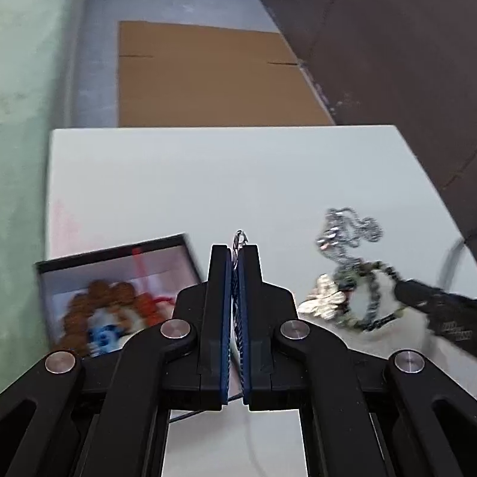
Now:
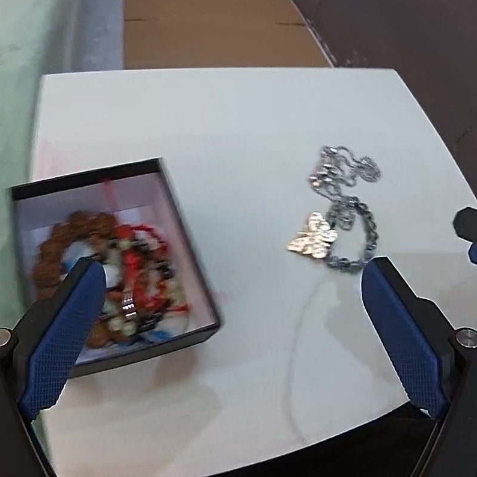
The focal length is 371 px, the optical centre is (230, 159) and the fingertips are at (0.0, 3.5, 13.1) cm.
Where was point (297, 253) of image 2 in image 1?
[307, 315]
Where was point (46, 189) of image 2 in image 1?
[75, 262]
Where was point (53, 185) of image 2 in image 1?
[83, 259]
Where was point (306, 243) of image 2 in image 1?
[315, 305]
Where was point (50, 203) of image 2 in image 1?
[77, 274]
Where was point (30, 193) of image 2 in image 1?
[59, 266]
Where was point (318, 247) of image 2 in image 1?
[326, 309]
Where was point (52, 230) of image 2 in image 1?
[75, 300]
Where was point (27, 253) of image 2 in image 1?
[52, 318]
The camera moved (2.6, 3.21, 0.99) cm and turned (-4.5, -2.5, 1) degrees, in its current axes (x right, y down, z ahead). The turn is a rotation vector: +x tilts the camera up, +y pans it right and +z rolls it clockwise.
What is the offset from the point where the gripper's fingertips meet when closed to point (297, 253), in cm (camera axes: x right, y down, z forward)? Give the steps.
In image 1: (307, 315)
Lens distortion: too large to triangulate
Depth by eye: about 28.3 cm
Right of the camera: about 5.3 cm
Down from the camera: about 7.5 cm
Offset = (right, down, depth) - fingertips = (5.3, 7.5, 28.3) - (0.0, 3.5, 13.1) = (5.3, 4.0, 15.2) cm
Between the fingers? no
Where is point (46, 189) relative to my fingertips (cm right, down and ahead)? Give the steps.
In image 1: (75, 262)
Lens distortion: significant, but it mostly cancels in the depth
Corrected for the turn = (75, 262) rotated by (4.5, 2.5, -1) degrees = (98, 232)
Disparity in x = 98 - 46 = 52 px
Pixels from centre = 98 - 230 = -132 px
Depth = (focal length * move right - pixels from centre * move ahead) / disparity = (371 * 2.6 - (-132) * 0.99) / 52 = (964.6 - (-130.68)) / 52 = 1095.28 / 52 = 21.1 cm
Right of the camera: about -11.5 cm
Down from the camera: about 1.9 cm
Offset = (right, down, depth) - fingertips = (-11.5, 1.9, 21.1) - (0.0, 3.5, 13.1) = (-11.5, -1.6, 8.0) cm
Between the fingers? no
